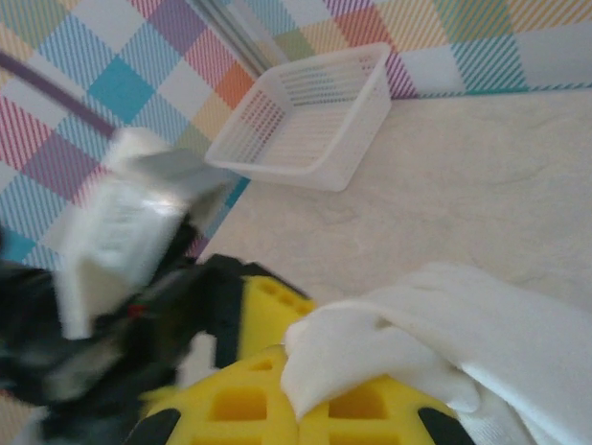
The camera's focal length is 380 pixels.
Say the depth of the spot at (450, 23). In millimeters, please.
It's 510 mm away.

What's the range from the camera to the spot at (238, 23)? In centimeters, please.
Maybe 76.4 cm.

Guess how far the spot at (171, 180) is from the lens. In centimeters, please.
Maybe 12.4 cm.

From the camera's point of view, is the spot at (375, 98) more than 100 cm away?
No.

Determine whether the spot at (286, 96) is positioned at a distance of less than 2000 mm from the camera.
Yes.

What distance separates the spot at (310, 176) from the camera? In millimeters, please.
554 mm.

